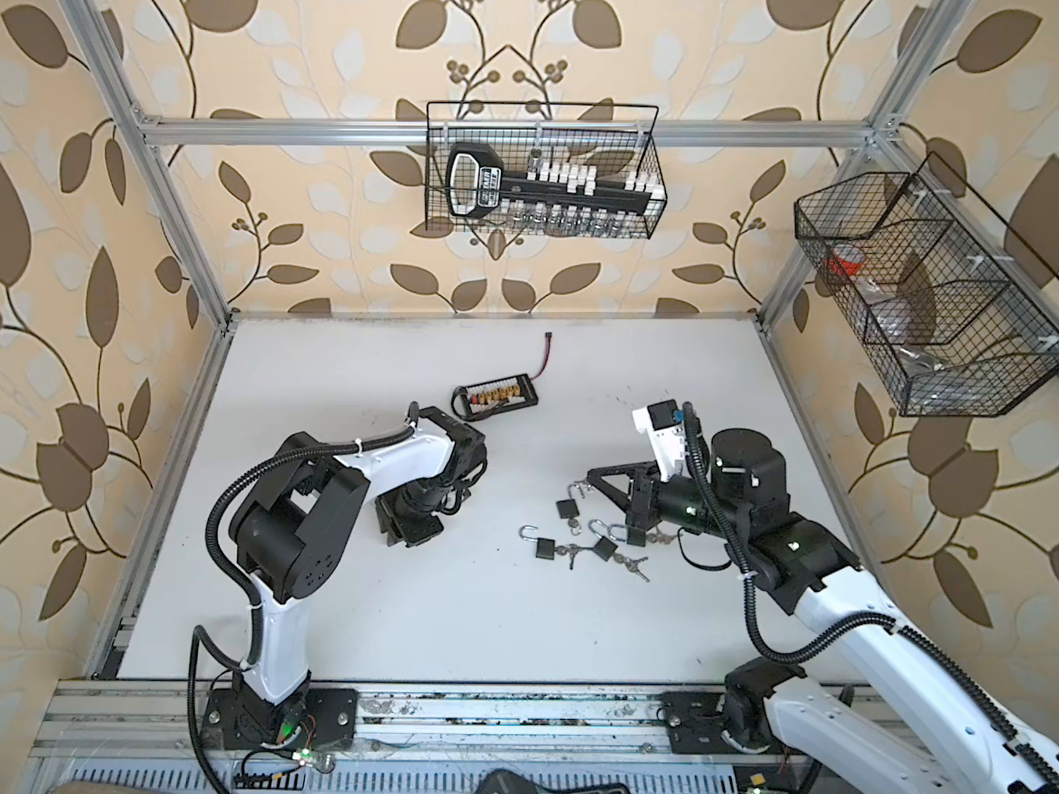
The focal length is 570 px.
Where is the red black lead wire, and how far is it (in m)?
(548, 336), 1.189 m
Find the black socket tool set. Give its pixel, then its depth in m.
(543, 198), 0.875 m
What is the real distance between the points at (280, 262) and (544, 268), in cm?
53.7
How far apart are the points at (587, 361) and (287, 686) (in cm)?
78.2
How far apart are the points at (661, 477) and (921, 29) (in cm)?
76.5
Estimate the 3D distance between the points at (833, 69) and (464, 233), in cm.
64.3
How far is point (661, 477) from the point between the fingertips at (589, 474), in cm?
10.4
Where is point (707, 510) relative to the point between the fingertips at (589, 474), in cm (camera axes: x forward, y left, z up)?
-11.0, -10.6, -2.2
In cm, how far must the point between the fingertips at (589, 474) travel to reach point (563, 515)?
21.5
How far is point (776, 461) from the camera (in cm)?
56.2
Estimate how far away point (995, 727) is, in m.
0.42
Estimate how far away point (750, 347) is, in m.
1.20
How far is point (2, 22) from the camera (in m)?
0.69
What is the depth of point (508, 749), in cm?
74.2
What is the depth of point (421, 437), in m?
0.66
